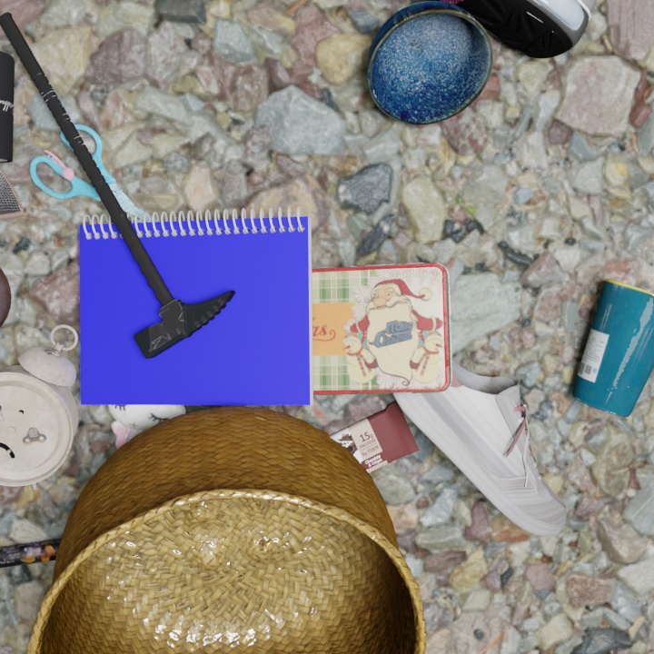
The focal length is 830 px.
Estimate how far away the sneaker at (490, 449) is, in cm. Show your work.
Edge pixels: (416, 392), (557, 534)
Actual size across the line of sight: about 19.0 cm
Size in the image = sqrt((557 - 416)^2 + (534 - 392)^2) = 200 px
Depth = focal length * actual size / size in the image = 830 * 19.0 / 200 = 78.8 cm
